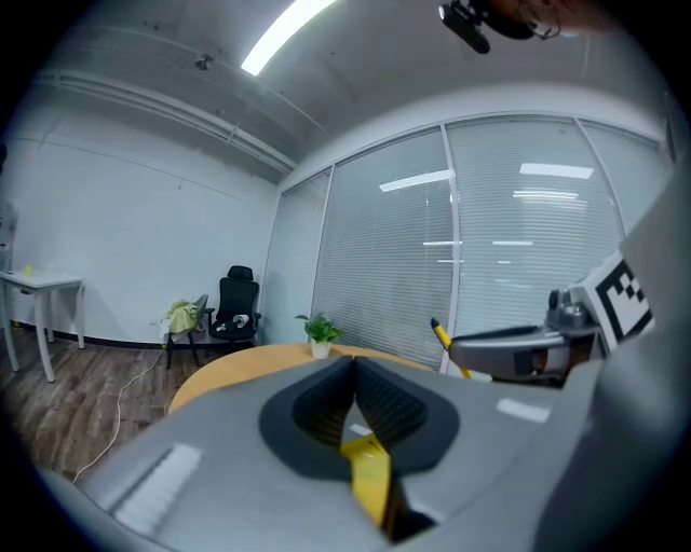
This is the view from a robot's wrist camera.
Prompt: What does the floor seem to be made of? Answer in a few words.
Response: Wood or wood-look planks

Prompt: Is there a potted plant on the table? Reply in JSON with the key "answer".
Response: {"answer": "yes"}

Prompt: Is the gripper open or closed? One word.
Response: Closed

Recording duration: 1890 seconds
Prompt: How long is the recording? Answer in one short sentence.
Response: The recording is 1890 seconds long.

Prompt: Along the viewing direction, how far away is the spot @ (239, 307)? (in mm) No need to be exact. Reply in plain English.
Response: About 1799 millimetres.

